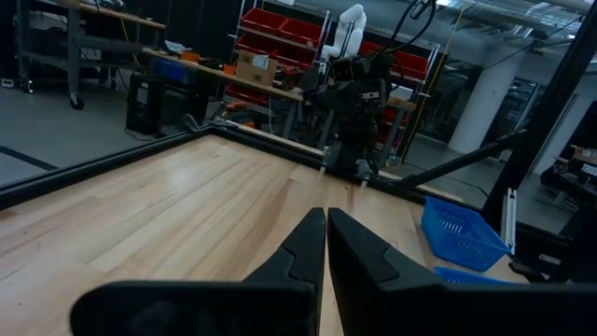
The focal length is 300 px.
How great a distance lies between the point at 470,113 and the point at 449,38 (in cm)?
114.5

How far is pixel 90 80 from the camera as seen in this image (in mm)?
3978

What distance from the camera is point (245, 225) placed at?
0.440 meters

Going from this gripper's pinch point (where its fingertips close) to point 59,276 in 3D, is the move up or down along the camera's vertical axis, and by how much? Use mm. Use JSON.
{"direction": "down", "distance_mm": 77}

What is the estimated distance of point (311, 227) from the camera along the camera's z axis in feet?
0.287

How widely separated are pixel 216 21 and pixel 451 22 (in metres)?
3.235

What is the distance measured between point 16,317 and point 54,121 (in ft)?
10.042

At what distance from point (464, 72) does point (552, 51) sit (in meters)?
1.190

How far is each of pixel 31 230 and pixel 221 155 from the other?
389 millimetres

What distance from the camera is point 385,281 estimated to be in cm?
5.9

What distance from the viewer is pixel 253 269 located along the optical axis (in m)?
0.358

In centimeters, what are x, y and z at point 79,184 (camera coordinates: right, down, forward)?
(-30.6, 1.9, 41.4)

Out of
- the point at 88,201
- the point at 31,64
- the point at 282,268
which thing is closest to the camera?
the point at 282,268

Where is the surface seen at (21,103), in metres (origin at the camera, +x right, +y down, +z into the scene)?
(-2.569, -0.624, 2.760)

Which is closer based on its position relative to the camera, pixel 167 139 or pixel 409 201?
pixel 167 139

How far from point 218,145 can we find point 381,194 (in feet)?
1.350

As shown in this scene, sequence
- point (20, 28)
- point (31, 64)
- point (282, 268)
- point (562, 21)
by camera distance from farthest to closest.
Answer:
point (562, 21) → point (31, 64) → point (20, 28) → point (282, 268)

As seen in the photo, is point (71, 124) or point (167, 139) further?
point (71, 124)

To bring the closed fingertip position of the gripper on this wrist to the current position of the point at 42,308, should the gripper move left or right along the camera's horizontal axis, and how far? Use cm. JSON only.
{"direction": "left", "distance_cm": 21.7}

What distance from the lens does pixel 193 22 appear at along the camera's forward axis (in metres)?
3.747

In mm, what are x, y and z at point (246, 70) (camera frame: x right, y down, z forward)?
(-490, -916, 2757)

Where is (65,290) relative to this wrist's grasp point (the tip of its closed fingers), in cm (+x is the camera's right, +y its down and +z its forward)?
(-21.5, 8.5, 15.1)

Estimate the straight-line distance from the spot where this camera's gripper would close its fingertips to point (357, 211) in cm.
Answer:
50.2

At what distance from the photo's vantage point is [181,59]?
289.4 centimetres

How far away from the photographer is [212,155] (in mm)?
657

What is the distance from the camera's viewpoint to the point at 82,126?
2.659 m

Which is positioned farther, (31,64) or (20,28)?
(31,64)
